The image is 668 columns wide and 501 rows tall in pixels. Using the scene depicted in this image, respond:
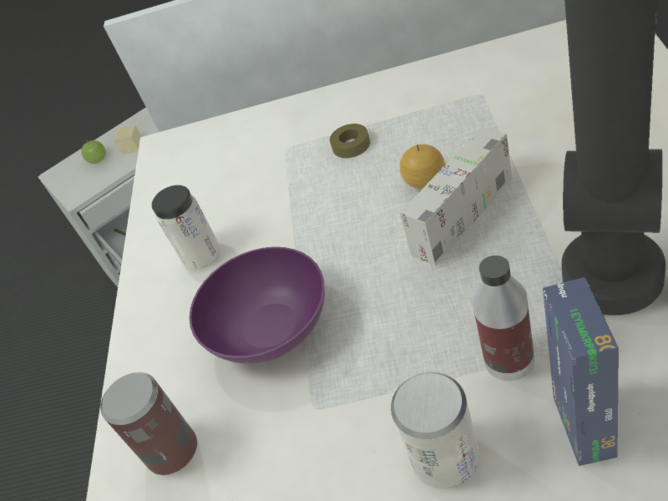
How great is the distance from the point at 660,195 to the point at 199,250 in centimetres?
61.1

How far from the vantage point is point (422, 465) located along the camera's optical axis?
2.502ft

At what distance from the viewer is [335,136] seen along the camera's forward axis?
121.7 cm

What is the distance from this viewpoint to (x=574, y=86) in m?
0.667

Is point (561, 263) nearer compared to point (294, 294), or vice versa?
point (561, 263)

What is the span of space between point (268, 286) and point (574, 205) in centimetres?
42.7

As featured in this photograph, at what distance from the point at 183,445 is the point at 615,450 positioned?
0.465 meters

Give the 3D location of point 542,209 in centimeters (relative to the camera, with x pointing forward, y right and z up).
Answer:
(102.3, 27.8, 5.5)

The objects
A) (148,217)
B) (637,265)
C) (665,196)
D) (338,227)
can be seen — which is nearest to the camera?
(637,265)

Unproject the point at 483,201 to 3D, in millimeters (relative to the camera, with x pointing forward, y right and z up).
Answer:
(1038, 203, 66)

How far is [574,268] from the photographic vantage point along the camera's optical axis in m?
0.898

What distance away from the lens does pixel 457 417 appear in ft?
2.363

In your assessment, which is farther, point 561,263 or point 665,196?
point 665,196

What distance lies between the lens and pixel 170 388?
3.203 ft

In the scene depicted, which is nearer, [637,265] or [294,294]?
[637,265]

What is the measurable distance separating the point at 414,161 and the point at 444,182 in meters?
0.095

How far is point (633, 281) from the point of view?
2.834ft

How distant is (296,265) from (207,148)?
39.8 centimetres

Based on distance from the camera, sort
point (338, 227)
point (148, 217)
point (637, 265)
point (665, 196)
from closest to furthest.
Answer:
point (637, 265) < point (665, 196) < point (338, 227) < point (148, 217)

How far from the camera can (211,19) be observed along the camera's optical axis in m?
1.392

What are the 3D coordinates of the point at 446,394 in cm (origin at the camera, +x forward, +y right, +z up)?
(74.0, 10.8, -13.9)

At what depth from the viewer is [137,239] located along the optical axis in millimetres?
1199

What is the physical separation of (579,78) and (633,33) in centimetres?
6.7
